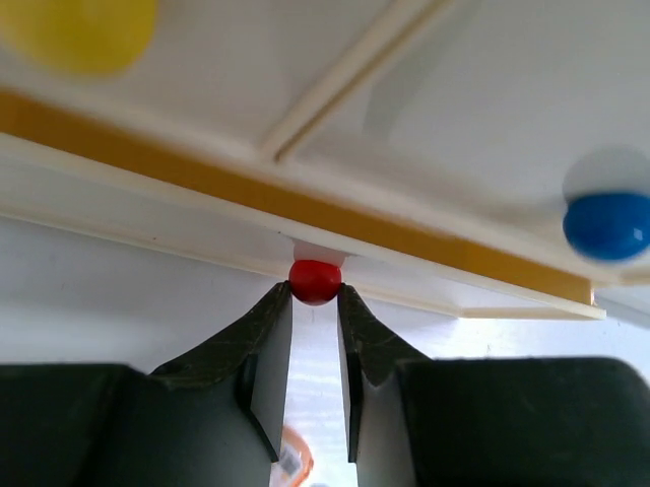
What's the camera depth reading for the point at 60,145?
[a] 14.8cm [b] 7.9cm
[b]
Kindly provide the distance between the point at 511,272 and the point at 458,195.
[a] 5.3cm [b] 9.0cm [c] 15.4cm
[a]
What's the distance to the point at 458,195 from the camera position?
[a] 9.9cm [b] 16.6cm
[a]
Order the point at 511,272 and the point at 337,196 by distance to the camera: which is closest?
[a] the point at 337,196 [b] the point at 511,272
[a]
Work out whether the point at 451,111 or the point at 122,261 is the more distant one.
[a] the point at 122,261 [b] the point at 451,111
[a]
